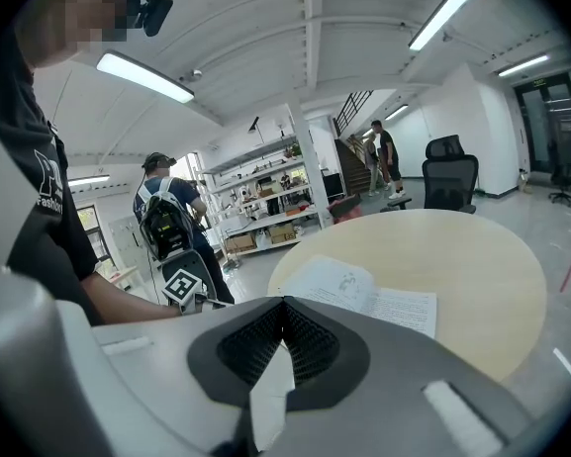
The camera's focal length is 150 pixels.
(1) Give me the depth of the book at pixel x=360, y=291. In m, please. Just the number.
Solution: 0.33
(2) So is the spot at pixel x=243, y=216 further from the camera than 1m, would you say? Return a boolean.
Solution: True
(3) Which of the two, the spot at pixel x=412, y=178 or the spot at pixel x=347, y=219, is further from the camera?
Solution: spot at pixel x=412, y=178
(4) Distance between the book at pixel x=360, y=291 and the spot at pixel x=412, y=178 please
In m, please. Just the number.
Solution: 6.25
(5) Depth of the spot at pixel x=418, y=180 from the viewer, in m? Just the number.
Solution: 4.13
